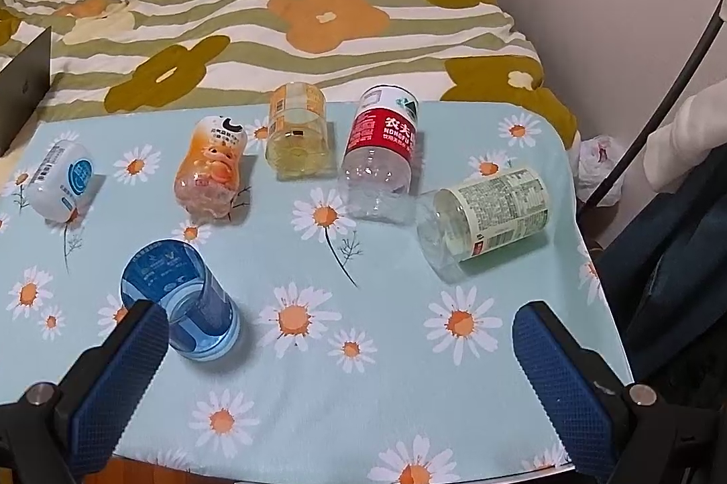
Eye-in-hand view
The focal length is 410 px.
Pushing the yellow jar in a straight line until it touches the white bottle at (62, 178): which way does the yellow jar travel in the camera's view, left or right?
left
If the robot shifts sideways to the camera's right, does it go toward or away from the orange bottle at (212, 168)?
away from
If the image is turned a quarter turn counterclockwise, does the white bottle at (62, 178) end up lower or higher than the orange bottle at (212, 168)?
lower
